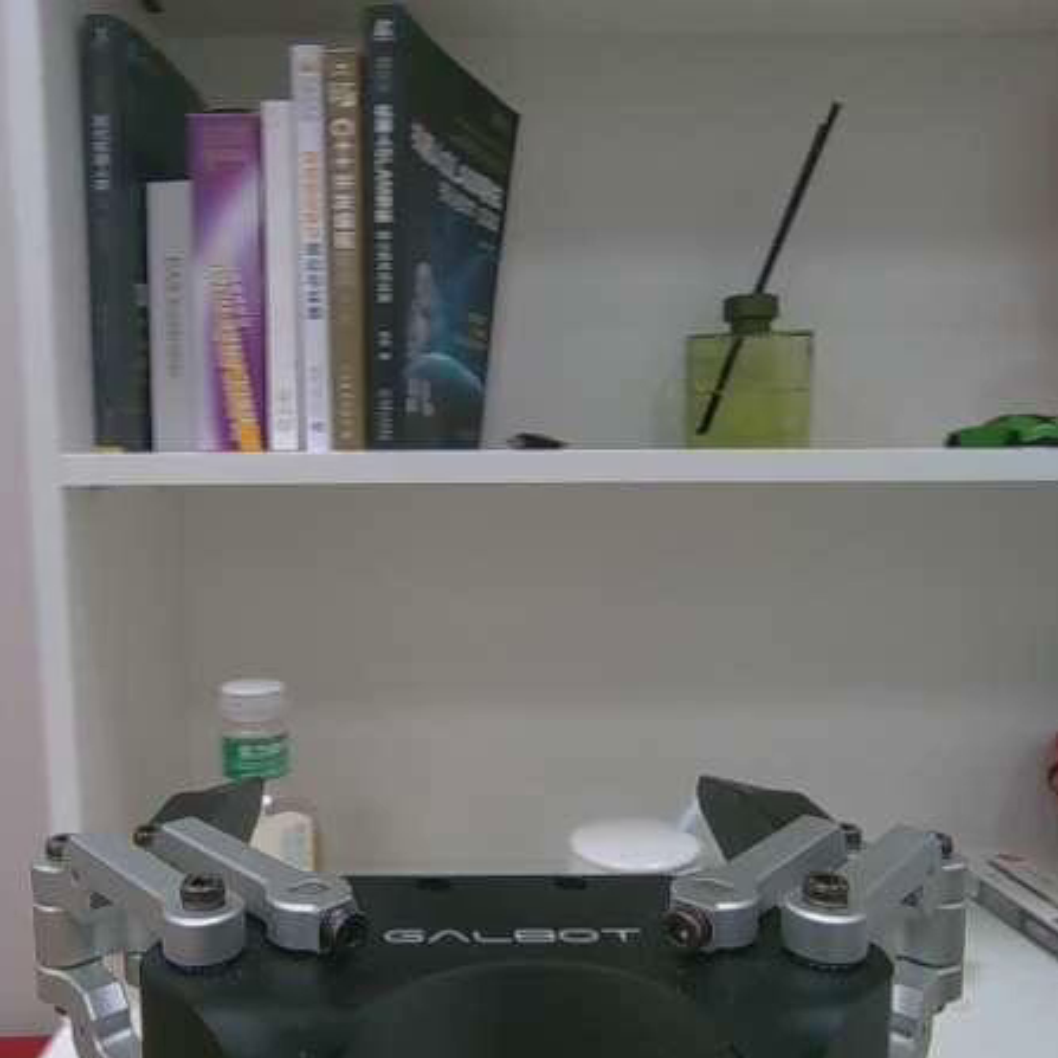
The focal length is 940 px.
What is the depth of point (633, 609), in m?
0.774
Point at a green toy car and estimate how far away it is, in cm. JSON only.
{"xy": [1002, 431], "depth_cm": 58.8}
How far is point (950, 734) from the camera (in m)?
0.786
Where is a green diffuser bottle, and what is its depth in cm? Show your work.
Pixel: (749, 401)
Endpoints: (687, 369), (810, 369)
Size in the image = 810 − 687 = 123 px
Physical size ≈ 8.7 cm
Distance from the camera = focal length × physical size / size in the image = 940 × 8.7 / 123 = 66.5 cm
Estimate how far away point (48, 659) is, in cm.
51.7
